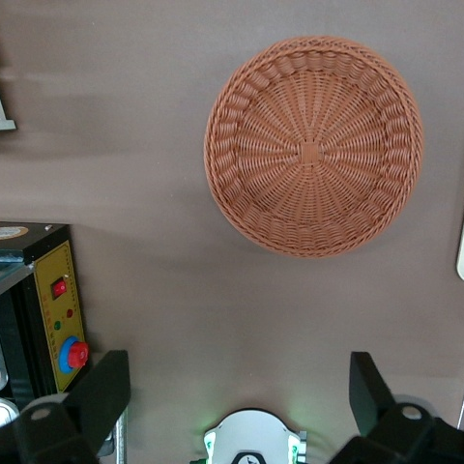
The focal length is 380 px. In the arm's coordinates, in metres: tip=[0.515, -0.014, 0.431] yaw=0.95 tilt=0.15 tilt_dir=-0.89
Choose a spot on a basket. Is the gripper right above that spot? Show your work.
Basket: at (313, 147)
Spot straight below the gripper: (271, 187)
Offset right in the picture ≈ 0.061 m
Offset up in the picture ≈ 0.059 m
Picture right, in the arm's axes = (cos(yaw), sin(yaw)) = (cos(0.95), sin(0.95)) = (0.582, 0.813)
Picture up, in the arm's axes = (-sin(yaw), cos(yaw)) = (-0.813, 0.582)
Move = offset right × picture right + offset up × picture up = 0.061 × (0.582, 0.813) + 0.059 × (-0.813, 0.582) = (-0.012, 0.084) m
New position = tip + move = (0.515, -0.014) + (-0.012, 0.084) = (0.503, 0.070) m
Distance to move = √((-0.012)² + 0.084²) = 0.085 m
Lined up (within 0.02 m)? 0.085 ≥ 0.02, so no
